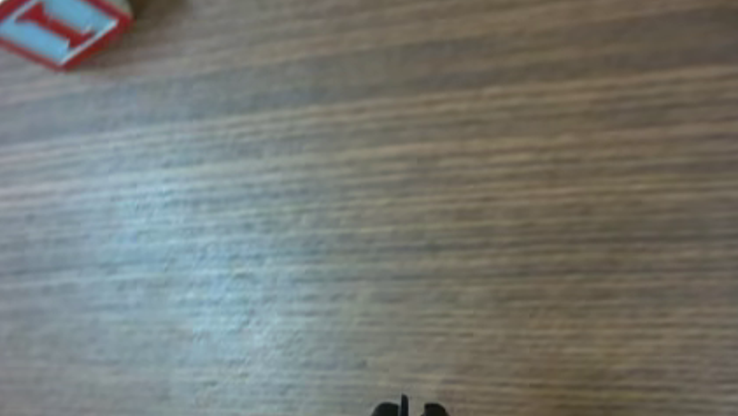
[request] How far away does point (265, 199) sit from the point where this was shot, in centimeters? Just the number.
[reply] 15.0
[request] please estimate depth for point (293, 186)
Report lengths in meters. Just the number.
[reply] 0.148
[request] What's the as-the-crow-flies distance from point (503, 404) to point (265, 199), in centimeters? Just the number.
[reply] 7.7
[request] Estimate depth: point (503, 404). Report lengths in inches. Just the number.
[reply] 4.9
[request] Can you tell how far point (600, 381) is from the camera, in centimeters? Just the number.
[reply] 11.7
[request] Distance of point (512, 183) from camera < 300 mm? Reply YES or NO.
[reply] YES
